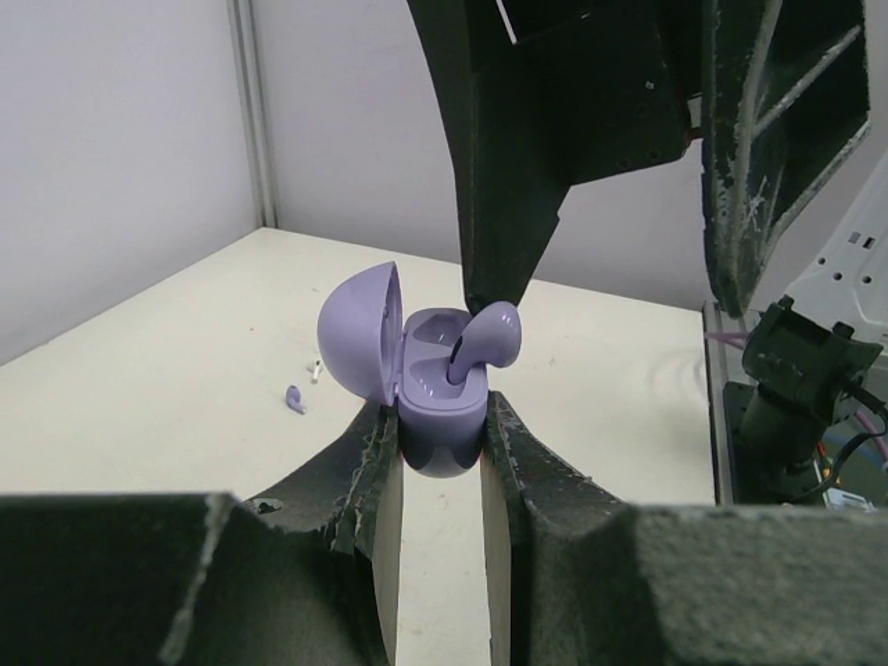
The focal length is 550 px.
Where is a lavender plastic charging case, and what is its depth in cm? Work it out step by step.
Position in the image: (386, 361)
Endpoints: (346, 282), (479, 434)
Size in the image = sqrt((479 - 346)^2 + (434 - 282)^2) = 202 px
Actual size: about 4.6 cm
Depth = focal length * actual size / size in the image = 550 * 4.6 / 202 = 12.5 cm
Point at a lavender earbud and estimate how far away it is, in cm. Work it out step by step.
Position in the image: (489, 340)
Endpoints: (451, 352), (520, 327)
Size in the image = sqrt((520 - 451)^2 + (352 - 327)^2) = 73 px
Actual size: about 1.7 cm
Depth = focal length * actual size / size in the image = 550 * 1.7 / 73 = 12.8 cm
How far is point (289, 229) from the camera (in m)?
0.957
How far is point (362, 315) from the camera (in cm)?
11.9
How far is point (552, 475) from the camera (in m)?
0.088
